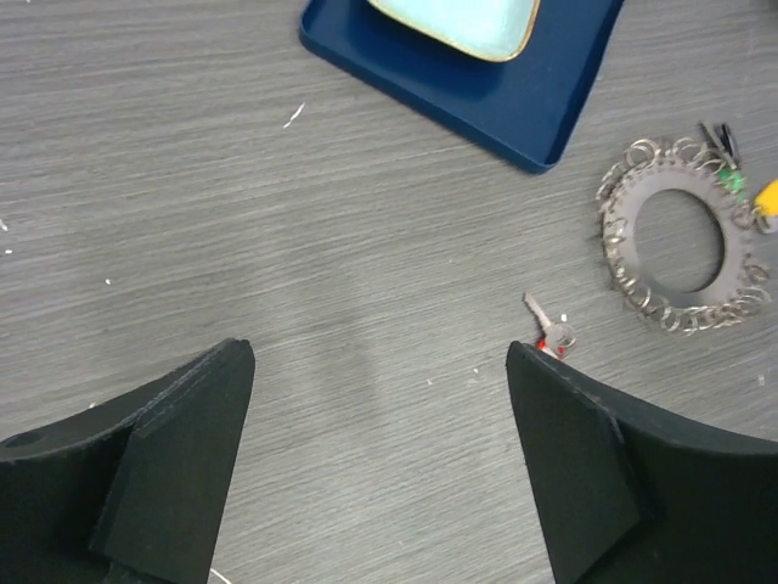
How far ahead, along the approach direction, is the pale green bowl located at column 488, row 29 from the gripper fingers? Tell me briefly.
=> About 29.1 centimeters along the axis.
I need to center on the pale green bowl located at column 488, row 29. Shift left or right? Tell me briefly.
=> Easy: right.
